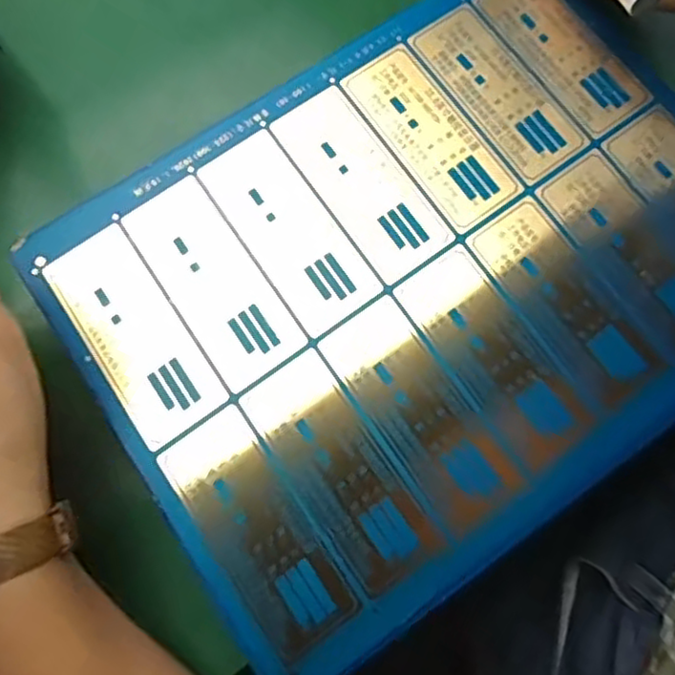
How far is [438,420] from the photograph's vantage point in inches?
11.58

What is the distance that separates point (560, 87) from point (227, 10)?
19.1cm

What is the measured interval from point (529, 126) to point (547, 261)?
0.068 metres

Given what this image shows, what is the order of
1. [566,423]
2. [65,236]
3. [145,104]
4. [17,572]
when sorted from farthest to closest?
[145,104] → [65,236] → [566,423] → [17,572]

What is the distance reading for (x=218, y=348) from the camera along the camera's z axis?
30.6 cm

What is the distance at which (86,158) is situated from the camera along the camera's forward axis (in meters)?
0.367

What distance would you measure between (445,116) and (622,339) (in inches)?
5.24

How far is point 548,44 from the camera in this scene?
319 millimetres

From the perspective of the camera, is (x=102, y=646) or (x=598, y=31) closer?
(x=102, y=646)

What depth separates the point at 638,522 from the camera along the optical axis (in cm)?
40.2

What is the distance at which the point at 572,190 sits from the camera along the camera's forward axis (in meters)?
0.305

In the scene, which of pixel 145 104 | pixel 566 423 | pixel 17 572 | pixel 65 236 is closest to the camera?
pixel 17 572

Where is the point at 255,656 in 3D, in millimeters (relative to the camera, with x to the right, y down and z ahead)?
(-31, 122, 281)

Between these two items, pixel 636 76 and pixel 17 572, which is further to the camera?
pixel 636 76

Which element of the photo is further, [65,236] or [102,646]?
[65,236]

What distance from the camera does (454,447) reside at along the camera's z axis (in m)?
0.291

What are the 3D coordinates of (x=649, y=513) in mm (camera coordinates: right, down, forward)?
(185, 102, 400)

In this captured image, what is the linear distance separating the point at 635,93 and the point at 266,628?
292 millimetres

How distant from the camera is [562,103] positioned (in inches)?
12.38

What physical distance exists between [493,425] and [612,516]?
0.570 ft

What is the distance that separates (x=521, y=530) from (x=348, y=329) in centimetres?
11.0

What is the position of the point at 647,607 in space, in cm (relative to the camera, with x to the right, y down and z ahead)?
(17.0, 14.5, 37.5)

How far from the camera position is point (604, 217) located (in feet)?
0.991
